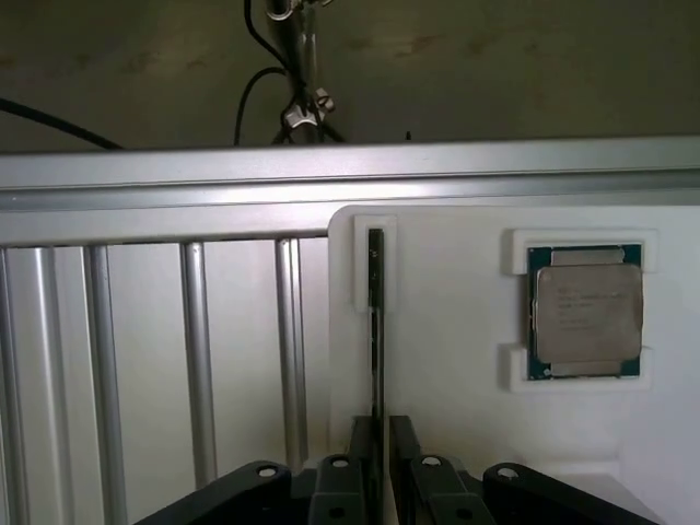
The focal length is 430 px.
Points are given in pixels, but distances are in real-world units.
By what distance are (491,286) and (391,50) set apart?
99.5cm

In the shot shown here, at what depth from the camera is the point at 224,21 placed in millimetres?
1010

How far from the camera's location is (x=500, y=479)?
0.324 ft

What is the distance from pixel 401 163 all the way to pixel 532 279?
7.0 cm

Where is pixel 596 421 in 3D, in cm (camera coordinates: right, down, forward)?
(10.4, 6.5, 17.9)

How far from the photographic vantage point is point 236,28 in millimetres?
1010

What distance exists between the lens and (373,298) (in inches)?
6.06

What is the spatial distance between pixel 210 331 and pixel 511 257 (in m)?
0.128

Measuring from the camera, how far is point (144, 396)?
0.609 feet

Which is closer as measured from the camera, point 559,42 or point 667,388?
point 667,388

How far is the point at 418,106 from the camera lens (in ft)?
3.344

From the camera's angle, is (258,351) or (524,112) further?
(524,112)

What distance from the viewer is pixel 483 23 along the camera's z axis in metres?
1.028

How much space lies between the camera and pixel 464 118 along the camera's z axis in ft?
3.356

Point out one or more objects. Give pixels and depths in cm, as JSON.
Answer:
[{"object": "metal rail", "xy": [351, 174], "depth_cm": 18.1}, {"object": "ram", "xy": [375, 327], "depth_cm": 16.7}, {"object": "CPU", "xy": [585, 311], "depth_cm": 16.4}, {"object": "white holder", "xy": [461, 361], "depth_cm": 17.6}]

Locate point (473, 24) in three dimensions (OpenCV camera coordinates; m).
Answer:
(0.298, -0.585, 1.027)

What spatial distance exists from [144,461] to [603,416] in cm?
19.8
